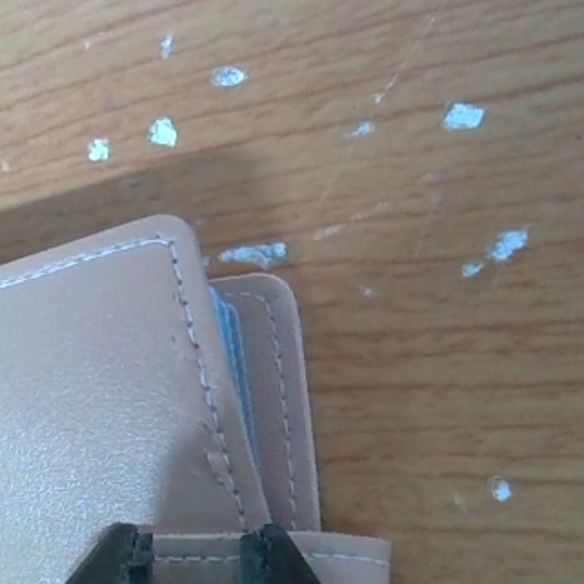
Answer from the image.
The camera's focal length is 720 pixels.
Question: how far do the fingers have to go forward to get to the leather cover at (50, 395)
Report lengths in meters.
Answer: 0.017 m.

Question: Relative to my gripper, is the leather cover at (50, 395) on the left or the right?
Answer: Left.

